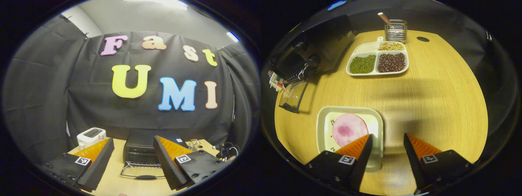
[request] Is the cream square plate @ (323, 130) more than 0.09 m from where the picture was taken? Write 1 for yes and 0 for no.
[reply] 1
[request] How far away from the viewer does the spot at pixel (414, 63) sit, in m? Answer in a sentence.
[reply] The spot at pixel (414, 63) lies at roughly 0.203 m from the camera.
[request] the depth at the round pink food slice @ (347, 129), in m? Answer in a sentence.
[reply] The camera sees the round pink food slice @ (347, 129) at a depth of 0.139 m.
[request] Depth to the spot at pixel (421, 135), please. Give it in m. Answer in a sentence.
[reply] The camera sees the spot at pixel (421, 135) at a depth of 0.137 m.
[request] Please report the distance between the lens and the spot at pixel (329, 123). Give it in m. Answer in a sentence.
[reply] The camera is separated from the spot at pixel (329, 123) by 0.149 m.
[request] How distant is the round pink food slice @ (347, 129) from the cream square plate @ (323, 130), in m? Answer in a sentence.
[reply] The segment joining the cream square plate @ (323, 130) and the round pink food slice @ (347, 129) has a length of 0.073 m.
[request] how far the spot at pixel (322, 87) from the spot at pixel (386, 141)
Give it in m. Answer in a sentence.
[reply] From the spot at pixel (322, 87) to the spot at pixel (386, 141) it is 0.229 m.
